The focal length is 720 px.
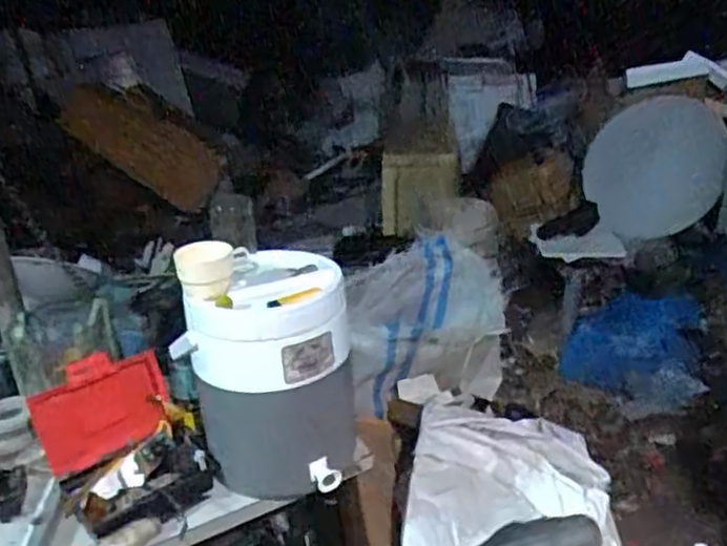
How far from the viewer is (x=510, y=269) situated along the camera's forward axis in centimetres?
284.4

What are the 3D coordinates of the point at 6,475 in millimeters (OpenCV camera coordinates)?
(-535, 303, 1072)

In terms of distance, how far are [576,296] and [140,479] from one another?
2.189 meters

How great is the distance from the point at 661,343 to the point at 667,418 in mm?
322

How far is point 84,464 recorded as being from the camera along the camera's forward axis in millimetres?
1070

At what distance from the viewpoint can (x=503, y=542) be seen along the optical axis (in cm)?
29.8

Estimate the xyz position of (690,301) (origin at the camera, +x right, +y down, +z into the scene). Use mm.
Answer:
(1231, 109, 2690)

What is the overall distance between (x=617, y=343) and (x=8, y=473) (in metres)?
2.074

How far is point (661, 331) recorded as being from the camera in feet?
8.491

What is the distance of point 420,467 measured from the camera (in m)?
1.305

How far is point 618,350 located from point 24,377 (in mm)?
2016

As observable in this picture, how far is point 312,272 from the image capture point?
3.397ft

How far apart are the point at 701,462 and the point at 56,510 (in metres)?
1.854

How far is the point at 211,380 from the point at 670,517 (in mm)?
1599

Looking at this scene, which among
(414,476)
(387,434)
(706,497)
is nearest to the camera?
(414,476)

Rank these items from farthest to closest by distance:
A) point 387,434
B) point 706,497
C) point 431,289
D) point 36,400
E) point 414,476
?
point 706,497, point 431,289, point 387,434, point 414,476, point 36,400

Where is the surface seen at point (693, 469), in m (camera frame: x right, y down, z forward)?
(0.988, 0.589, 2.138)

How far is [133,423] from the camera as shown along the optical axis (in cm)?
108.8

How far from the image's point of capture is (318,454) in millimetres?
1065

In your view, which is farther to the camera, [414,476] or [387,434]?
[387,434]

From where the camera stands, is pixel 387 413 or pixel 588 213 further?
pixel 588 213

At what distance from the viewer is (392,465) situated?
4.932ft

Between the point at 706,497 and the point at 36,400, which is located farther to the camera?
the point at 706,497
